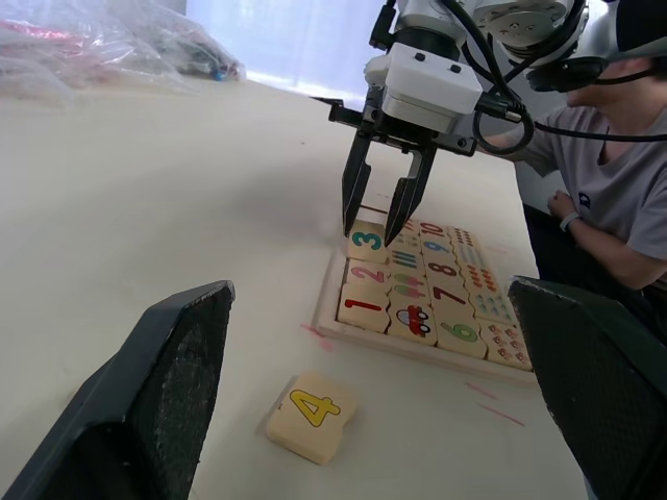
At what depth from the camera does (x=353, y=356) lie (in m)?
0.20

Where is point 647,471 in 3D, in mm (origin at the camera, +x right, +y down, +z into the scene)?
(47, 33, 61)

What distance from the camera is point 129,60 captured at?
56.3 centimetres

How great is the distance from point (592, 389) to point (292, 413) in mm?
113

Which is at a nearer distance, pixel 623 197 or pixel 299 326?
pixel 299 326

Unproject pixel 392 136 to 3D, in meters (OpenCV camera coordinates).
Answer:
(0.040, -0.078, 0.282)

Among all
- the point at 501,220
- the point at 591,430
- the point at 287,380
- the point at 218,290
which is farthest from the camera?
the point at 501,220

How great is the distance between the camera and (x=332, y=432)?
15.3 cm

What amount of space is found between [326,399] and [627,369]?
12.4cm

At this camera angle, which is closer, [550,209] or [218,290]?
[218,290]

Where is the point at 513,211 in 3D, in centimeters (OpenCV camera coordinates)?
(22.8, -4.9, 52.2)

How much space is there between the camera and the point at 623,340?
0.216 feet

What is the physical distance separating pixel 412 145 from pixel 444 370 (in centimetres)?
15.7

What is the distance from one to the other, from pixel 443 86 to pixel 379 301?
11.9 centimetres

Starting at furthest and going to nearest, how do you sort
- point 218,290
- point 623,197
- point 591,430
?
point 623,197 → point 218,290 → point 591,430

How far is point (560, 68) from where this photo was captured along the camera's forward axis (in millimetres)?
329

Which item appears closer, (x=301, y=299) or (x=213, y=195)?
(x=301, y=299)

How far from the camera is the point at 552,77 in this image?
0.34 metres

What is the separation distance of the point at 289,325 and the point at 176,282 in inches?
2.49

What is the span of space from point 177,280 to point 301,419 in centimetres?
10.4

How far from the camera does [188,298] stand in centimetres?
8.0

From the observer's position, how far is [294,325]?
20.7 cm

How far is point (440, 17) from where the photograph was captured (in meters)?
0.24
